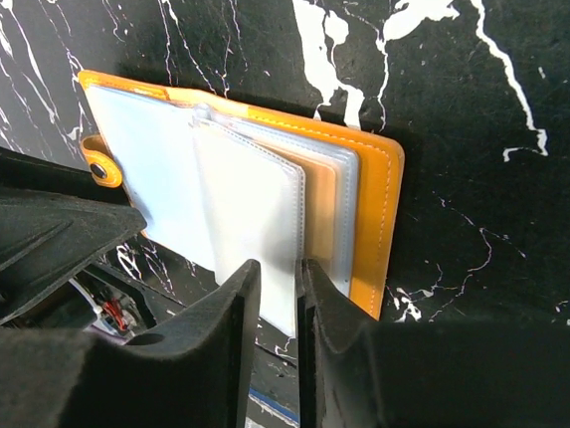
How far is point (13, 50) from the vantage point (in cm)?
23.7

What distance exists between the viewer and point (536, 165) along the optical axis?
9.6 cm

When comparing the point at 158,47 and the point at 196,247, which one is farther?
the point at 196,247

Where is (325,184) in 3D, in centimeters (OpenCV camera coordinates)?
(1.3, -1.0, 12.8)

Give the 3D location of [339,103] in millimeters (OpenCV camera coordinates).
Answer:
(17, -34, 122)

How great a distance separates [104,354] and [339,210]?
10.5 centimetres

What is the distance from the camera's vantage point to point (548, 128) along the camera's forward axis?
0.298 ft

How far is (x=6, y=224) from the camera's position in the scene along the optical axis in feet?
0.576

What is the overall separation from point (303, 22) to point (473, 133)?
0.058 metres

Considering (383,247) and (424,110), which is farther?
(383,247)

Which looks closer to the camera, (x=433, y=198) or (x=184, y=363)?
(x=184, y=363)

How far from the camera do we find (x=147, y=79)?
0.174 m

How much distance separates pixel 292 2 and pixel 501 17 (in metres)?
0.057

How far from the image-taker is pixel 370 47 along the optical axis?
0.350 ft

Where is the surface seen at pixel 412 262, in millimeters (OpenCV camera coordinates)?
(45, 17, 138)

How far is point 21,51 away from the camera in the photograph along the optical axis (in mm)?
231

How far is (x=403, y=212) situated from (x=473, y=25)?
59 mm

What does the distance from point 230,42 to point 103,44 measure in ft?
0.259

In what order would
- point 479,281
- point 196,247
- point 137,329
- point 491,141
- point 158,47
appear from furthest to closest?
point 137,329 > point 196,247 > point 158,47 > point 479,281 > point 491,141

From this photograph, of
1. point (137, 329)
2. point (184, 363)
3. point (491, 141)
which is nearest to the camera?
point (184, 363)

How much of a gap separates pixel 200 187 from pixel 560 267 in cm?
13.4

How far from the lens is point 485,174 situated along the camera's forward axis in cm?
10.5

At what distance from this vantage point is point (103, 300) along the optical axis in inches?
15.50
